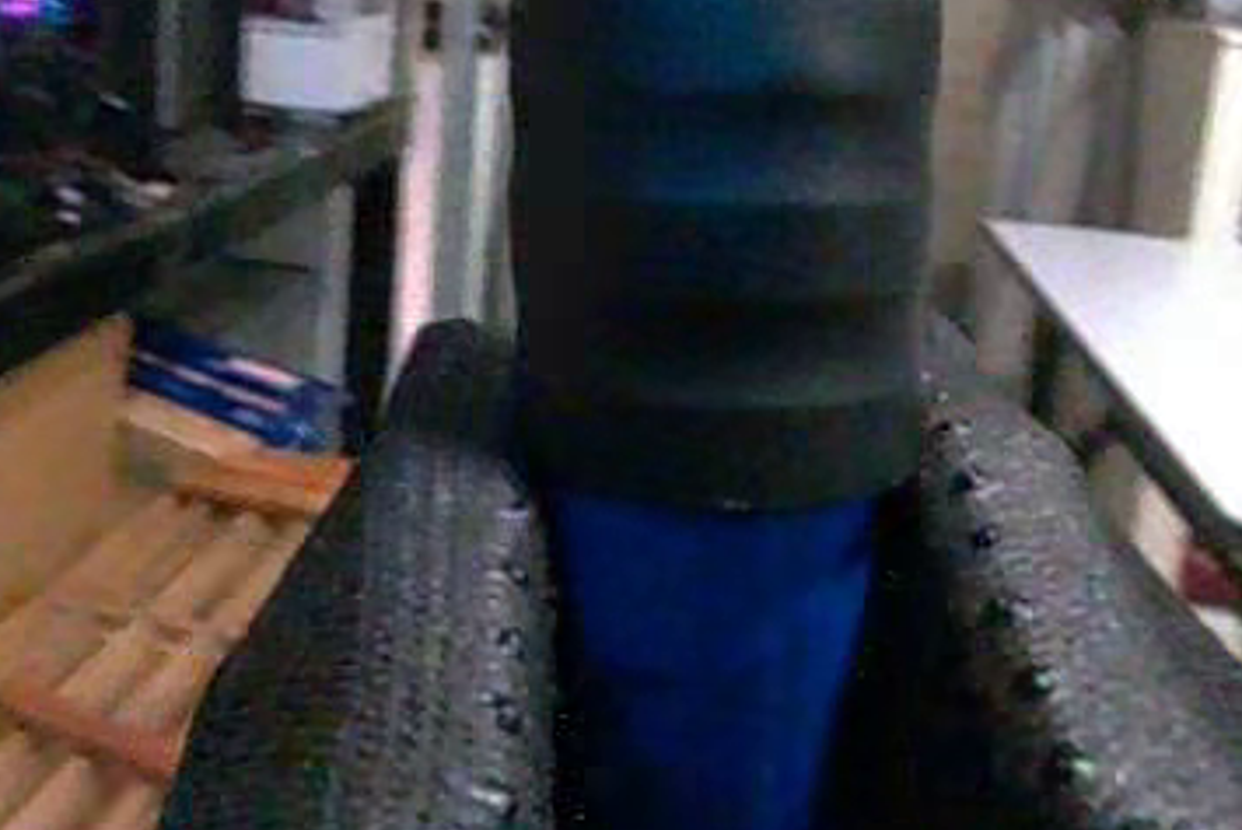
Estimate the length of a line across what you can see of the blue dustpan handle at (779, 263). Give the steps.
True size ≈ 2.1 cm
Edge pixels: (516, 260), (929, 266)
Apparent size = sqrt((929 - 516)^2 + (266 - 260)^2) = 413 px
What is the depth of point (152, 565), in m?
1.04
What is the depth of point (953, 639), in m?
0.07
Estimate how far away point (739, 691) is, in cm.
7.0
